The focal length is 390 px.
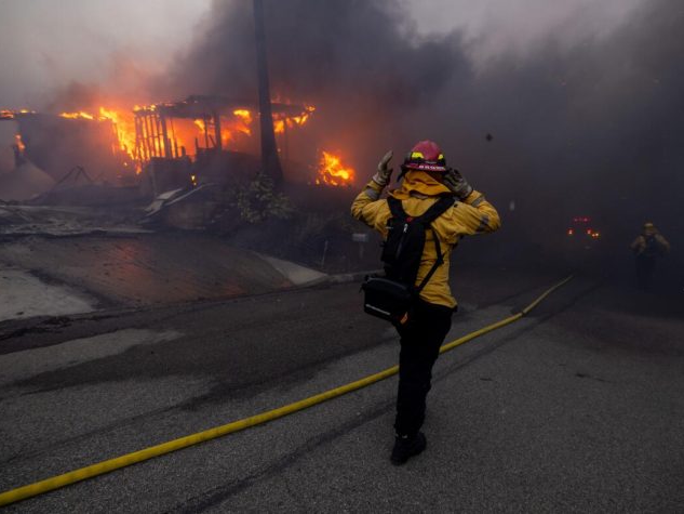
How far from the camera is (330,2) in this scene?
1980cm

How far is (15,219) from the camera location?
10.3 metres

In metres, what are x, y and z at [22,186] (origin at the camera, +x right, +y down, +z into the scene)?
(-17.92, -3.94, 22.05)

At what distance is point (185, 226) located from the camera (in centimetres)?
1179

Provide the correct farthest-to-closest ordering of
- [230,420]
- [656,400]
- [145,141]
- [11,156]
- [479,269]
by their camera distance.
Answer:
[11,156] → [145,141] → [479,269] → [656,400] → [230,420]

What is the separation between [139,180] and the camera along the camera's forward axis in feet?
62.3

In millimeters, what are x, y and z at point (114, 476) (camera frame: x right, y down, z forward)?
(-1298, 1251, 2230)

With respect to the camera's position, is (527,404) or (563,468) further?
(527,404)

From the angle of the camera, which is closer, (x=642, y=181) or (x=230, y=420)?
(x=230, y=420)

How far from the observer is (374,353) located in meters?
4.30

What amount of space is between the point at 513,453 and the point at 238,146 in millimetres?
22190

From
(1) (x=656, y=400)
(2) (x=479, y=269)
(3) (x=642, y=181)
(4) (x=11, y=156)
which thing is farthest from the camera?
(4) (x=11, y=156)

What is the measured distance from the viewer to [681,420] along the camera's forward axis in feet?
10.3

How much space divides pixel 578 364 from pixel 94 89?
115ft

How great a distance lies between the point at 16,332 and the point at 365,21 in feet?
68.3

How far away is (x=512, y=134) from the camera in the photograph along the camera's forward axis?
65.2ft

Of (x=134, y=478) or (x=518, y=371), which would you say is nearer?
(x=134, y=478)

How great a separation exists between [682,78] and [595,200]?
19.7 feet

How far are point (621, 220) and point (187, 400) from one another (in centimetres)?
2135

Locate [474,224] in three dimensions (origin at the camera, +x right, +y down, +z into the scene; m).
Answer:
(0.87, -0.21, 2.51)

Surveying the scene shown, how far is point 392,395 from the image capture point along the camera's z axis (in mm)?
3317

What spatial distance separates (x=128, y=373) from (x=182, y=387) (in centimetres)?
66

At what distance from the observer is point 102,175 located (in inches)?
853
